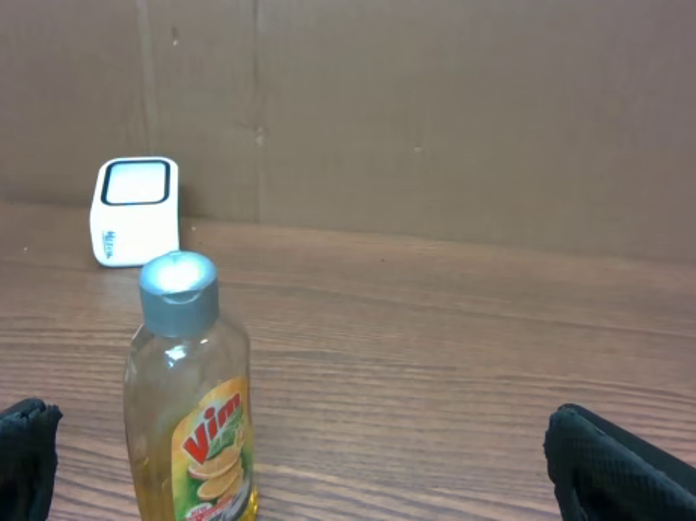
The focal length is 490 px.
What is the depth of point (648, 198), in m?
0.559
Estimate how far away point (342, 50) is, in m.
0.548
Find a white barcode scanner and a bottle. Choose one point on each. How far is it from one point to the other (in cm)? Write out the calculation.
White barcode scanner: at (134, 194), depth ≈ 53.4 cm
Bottle: at (186, 378), depth ≈ 19.8 cm
Difference in the image plane ≈ 18.2 cm
Depth difference = 53.4 - 19.8 = 33.6 cm
Total distance = √(difference in the image plane² + depth difference²) = √(18.2² + 33.6²) = 38.2 cm
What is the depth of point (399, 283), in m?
0.517
